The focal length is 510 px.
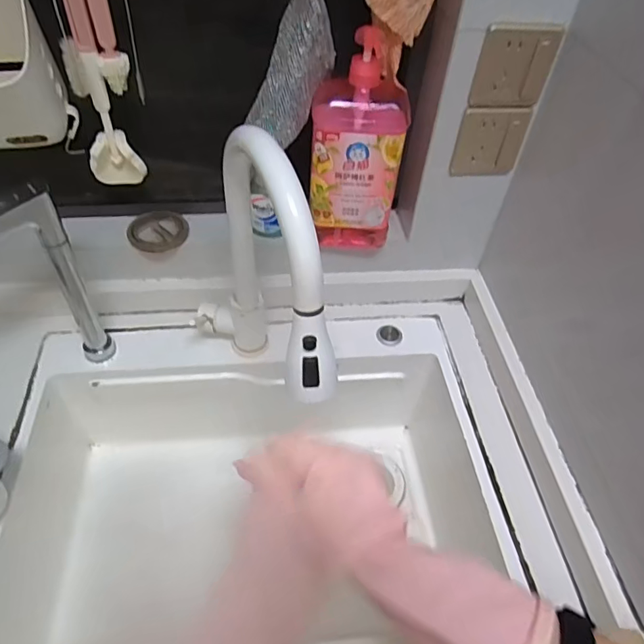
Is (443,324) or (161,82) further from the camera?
(443,324)

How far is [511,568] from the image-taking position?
56.8cm

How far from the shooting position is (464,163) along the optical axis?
66.1cm

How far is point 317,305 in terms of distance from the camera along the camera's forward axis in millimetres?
441

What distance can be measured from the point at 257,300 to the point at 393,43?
1.130 ft

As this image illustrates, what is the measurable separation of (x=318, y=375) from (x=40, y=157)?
1.610ft

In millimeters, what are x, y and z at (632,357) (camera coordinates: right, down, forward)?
(379, 43, 618)

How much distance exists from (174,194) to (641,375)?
0.68 meters

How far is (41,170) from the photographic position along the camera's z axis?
67.5 centimetres

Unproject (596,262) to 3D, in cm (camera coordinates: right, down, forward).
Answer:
(34.8, -7.5, 64.3)

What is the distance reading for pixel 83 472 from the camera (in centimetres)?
81.4

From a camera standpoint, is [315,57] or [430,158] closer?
[315,57]

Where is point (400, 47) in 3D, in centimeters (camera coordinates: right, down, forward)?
(8.9, -31.2, 57.7)

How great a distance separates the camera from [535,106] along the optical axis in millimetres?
613

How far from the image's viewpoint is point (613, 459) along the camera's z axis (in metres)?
0.65

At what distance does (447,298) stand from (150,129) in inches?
20.41

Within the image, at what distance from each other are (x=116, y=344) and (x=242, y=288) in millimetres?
235

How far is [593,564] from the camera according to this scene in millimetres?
524

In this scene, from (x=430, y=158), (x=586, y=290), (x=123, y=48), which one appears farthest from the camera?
(x=430, y=158)

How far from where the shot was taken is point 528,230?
72.0cm

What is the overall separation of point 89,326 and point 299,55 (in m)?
0.44

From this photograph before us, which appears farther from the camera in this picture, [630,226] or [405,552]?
[630,226]

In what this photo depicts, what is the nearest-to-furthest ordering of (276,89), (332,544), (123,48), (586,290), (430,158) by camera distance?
1. (332,544)
2. (123,48)
3. (276,89)
4. (586,290)
5. (430,158)
